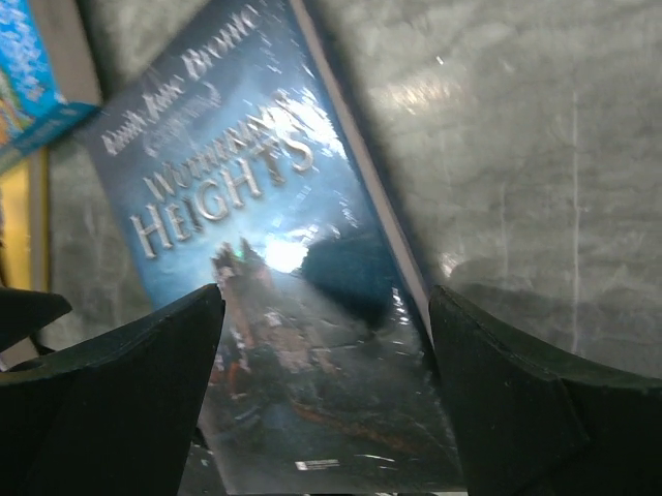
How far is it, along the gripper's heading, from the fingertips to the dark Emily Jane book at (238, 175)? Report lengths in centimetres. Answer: That'd be 5.2 centimetres.
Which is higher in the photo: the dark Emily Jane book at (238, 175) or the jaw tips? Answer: In the photo, the dark Emily Jane book at (238, 175) appears higher than the jaw tips.
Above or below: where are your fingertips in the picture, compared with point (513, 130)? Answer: In the picture, the fingertips are below point (513, 130).
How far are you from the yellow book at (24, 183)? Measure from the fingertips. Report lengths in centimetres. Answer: Estimated at 26.2 centimetres.
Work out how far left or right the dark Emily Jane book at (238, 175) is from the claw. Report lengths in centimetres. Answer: About 3.8 centimetres to the left.
